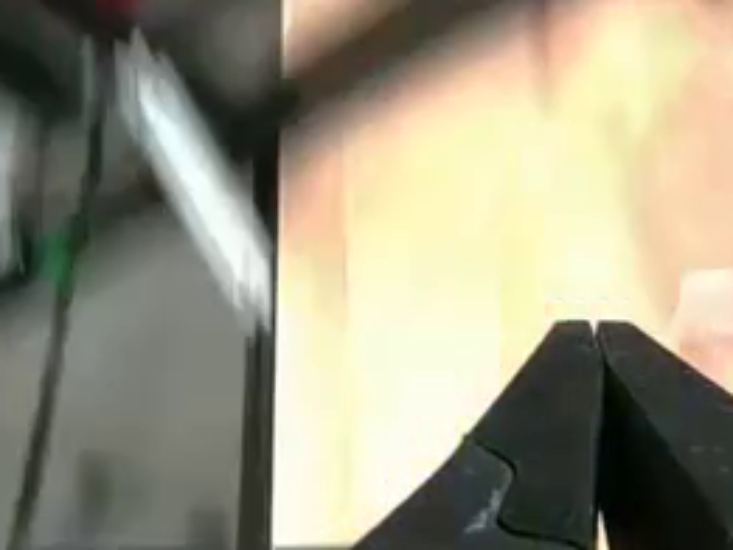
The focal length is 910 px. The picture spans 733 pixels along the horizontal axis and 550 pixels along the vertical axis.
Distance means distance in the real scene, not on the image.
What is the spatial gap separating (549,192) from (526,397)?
0.36 metres

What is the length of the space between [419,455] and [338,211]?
0.550ft

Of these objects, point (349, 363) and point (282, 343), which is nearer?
point (349, 363)

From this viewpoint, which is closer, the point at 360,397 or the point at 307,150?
the point at 360,397

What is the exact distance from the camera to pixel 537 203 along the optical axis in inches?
16.84

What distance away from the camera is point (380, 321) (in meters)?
0.47

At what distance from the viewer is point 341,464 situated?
17.45 inches

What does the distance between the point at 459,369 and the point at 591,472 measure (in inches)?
13.88

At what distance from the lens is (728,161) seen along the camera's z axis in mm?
366

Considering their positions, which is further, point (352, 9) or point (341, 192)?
point (352, 9)

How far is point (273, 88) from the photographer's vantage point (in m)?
0.57

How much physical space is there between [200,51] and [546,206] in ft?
0.78

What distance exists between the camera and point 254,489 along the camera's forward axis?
477 millimetres

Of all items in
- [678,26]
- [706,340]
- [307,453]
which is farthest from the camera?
[307,453]

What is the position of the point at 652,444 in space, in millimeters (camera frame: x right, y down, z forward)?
(24, 14, 74)

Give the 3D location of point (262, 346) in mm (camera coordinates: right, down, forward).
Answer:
(-54, 38, 520)

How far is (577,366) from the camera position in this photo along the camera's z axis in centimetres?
8.9

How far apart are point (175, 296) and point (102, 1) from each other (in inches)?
7.26

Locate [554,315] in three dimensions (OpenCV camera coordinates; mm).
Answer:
(83, 18, 395)

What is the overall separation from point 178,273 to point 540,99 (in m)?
0.27

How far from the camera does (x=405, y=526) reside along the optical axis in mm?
62

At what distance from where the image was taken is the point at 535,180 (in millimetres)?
435

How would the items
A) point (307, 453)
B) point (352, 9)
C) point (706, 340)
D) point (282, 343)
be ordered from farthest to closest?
point (352, 9)
point (282, 343)
point (307, 453)
point (706, 340)
